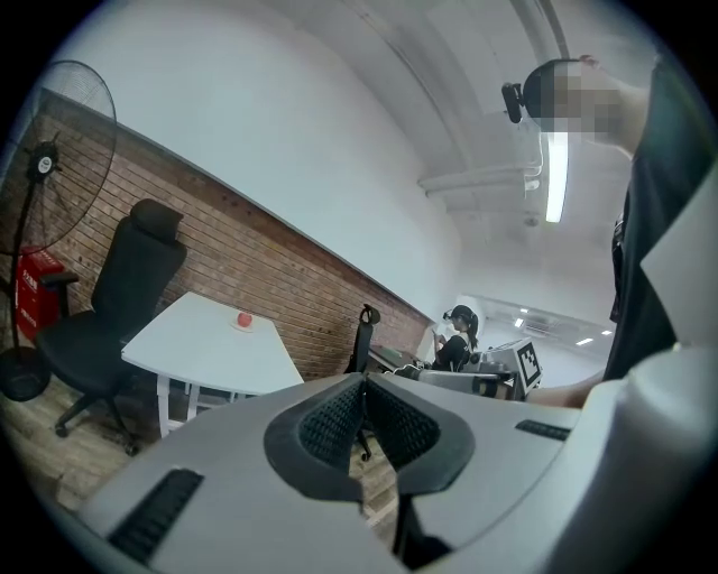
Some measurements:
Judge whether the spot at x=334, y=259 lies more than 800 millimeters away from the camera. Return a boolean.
True
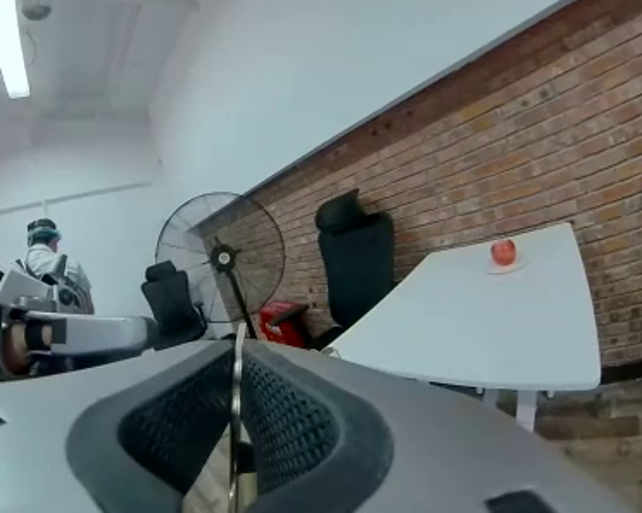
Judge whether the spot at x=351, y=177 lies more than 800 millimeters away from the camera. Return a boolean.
True
